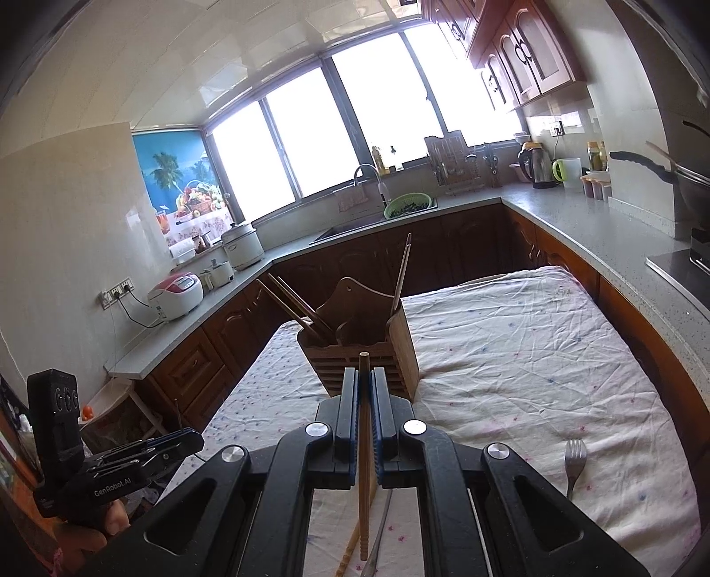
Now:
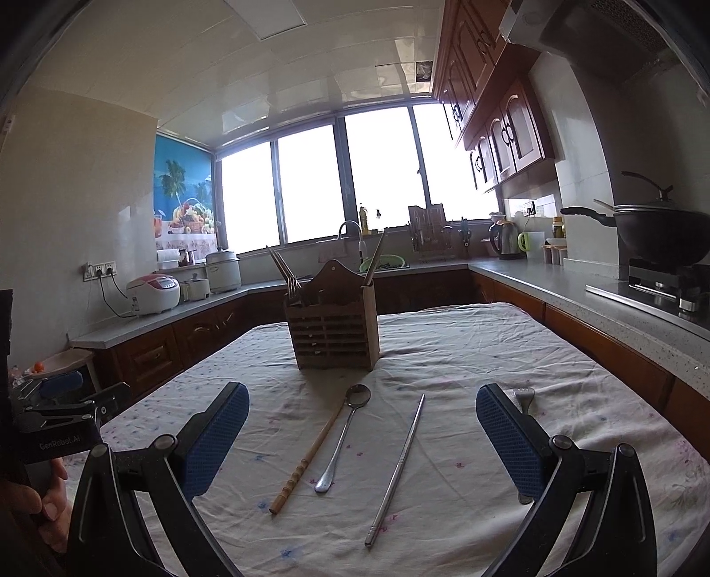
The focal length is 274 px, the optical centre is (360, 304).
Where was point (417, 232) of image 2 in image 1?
[439, 165]
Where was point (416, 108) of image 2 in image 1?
[408, 32]
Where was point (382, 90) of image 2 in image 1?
[365, 21]
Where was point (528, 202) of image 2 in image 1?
[555, 121]
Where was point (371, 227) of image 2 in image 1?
[387, 164]
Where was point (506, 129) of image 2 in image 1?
[520, 46]
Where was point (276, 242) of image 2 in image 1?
[291, 199]
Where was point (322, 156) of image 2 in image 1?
[318, 102]
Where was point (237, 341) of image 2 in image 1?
[267, 352]
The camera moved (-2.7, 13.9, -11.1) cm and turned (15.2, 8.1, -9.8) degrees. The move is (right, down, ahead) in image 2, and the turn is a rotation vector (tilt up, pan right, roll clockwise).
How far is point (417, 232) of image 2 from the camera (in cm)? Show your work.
Match in image 1: (439, 165)
Lens distortion: too large to triangulate
Estimated depth ~ 185.6 cm
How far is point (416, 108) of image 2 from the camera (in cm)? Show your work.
Match in image 1: (408, 32)
Lens distortion: too large to triangulate
Estimated depth ~ 197.1 cm
